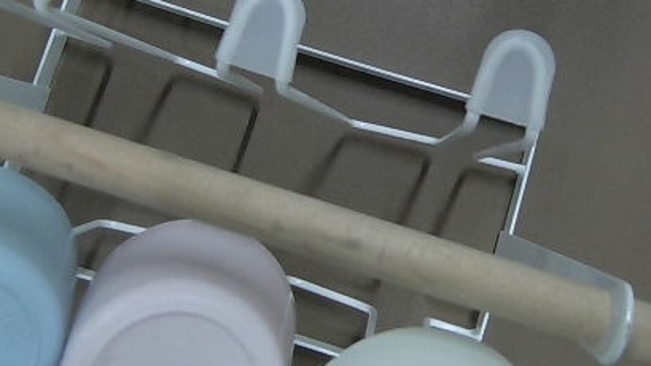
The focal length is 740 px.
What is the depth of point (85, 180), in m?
0.175
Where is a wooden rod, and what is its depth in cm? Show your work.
Location: (424, 263)
Endpoints: (226, 226), (242, 177)
Span in the image = √((242 − 226)² + (226 − 177)²) = 52 px
True span ≈ 1.2 cm
Distance from the camera = focal length × true span / span in the image = 740 × 1.2 / 52 = 17.1 cm
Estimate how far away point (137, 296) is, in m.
0.187
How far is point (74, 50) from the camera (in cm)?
35.1
